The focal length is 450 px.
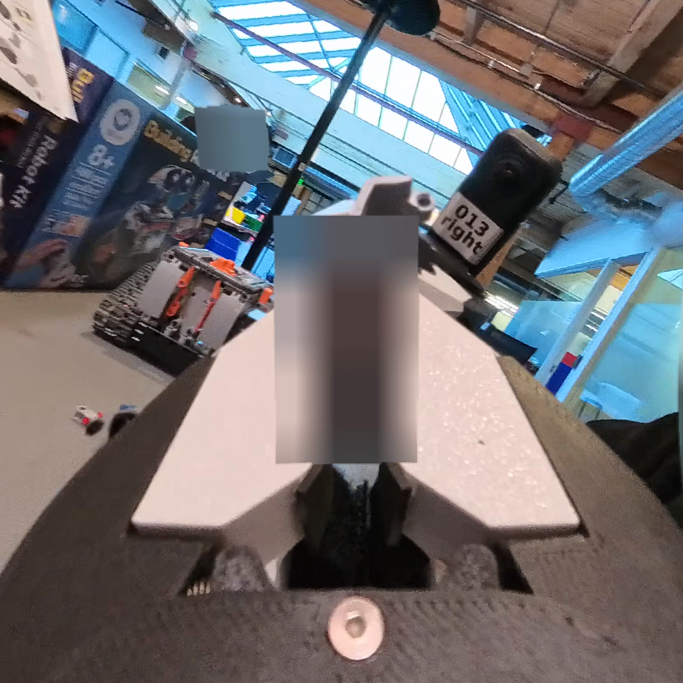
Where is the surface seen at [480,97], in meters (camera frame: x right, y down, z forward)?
(1.373, -2.369, 4.155)

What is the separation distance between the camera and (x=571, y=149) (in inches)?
156.01

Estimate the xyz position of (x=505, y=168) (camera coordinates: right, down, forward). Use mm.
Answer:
(96, -101, 250)

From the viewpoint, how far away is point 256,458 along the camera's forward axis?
0.075 meters

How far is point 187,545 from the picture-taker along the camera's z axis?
0.210 feet

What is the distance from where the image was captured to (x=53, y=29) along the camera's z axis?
391 mm

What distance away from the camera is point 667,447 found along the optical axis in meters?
0.361

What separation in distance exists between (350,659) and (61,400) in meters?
0.344

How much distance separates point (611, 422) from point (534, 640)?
0.458 metres

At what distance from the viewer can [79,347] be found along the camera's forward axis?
41.1cm

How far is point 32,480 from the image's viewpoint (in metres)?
0.255

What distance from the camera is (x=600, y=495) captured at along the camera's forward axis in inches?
2.63

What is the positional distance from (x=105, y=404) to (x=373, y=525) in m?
0.309

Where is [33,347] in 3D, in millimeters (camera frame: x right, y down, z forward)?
(-246, 3, 376)

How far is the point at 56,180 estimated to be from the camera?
41.5 centimetres
